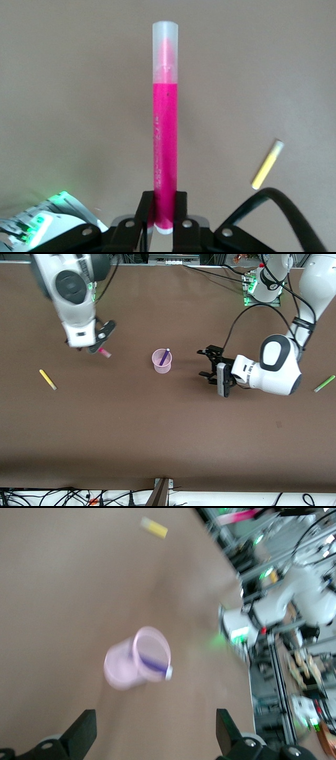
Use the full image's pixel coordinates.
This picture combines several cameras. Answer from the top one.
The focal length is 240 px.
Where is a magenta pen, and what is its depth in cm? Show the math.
Pixel: (166, 137)
Edge pixels: (165, 21), (165, 234)
Size in pixels = 234 − 21 = 213 px
Real size ≈ 12.5 cm
Distance from the camera = focal length × real size ÷ size in pixels = 240 × 12.5 ÷ 213 = 14.1 cm
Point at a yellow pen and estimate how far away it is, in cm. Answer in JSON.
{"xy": [267, 165], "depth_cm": 52.7}
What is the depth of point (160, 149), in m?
0.139
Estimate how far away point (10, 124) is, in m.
0.488
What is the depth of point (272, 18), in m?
0.394
